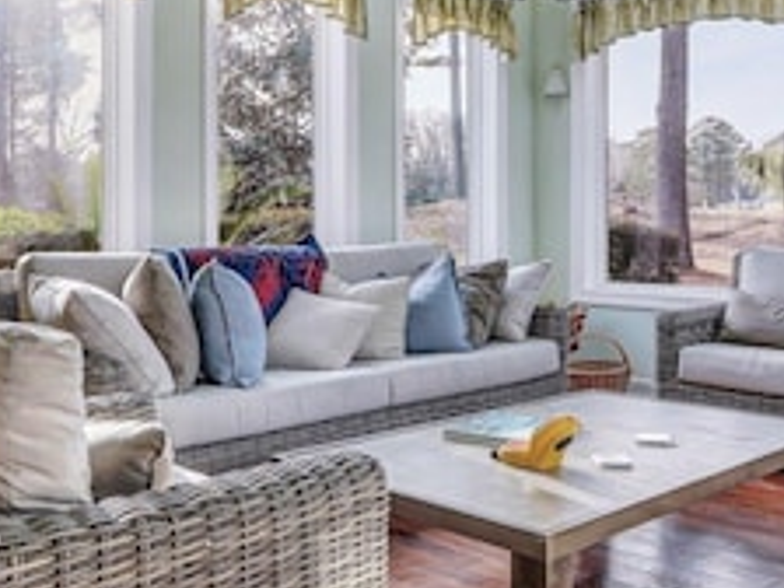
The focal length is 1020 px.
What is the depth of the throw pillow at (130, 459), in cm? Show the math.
Opposite edges: (87, 458), (173, 458)
Real size ≈ 15.4 cm
Size in pixels = 173 - 87 = 86 px
Distance from the camera = focal length × real size / size in pixels = 1020 × 15.4 / 86 = 182.7 cm
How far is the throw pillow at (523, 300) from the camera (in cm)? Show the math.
Opposite edges: (532, 261), (507, 341)
Real size ≈ 38.9 cm
Size in pixels = √((532 - 507)² + (341 - 261)²) = 84 px
Distance from the camera = focal length × real size / size in pixels = 1020 × 38.9 / 84 = 472.4 cm
